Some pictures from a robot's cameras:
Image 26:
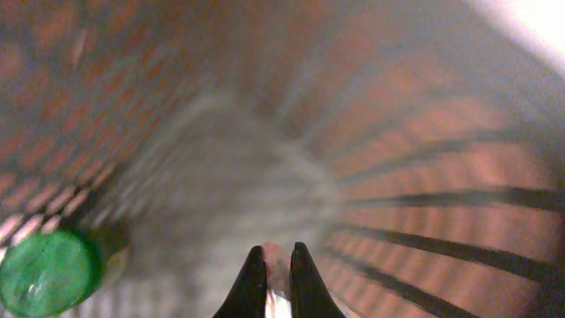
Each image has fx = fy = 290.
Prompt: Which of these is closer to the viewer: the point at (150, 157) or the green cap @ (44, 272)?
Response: the green cap @ (44, 272)

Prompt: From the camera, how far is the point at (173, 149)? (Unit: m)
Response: 0.334 m

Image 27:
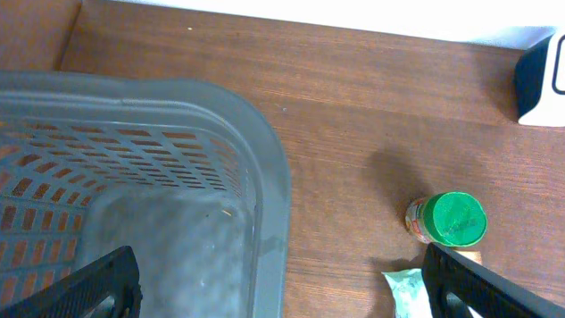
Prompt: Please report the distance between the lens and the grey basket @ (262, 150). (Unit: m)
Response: 0.171 m

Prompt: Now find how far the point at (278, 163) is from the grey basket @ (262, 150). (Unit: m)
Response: 0.012 m

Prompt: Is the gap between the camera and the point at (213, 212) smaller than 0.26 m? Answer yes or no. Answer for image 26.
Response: no

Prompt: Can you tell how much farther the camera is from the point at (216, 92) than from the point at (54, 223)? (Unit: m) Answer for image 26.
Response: 0.068 m

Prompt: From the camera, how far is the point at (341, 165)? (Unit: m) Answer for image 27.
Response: 0.456 m

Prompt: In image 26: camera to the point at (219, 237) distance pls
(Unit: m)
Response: 0.325 m

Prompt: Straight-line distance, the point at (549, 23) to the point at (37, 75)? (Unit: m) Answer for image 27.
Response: 0.646 m

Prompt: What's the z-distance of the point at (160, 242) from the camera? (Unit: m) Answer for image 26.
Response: 0.315 m

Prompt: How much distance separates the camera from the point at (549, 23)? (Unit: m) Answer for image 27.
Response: 0.444 m

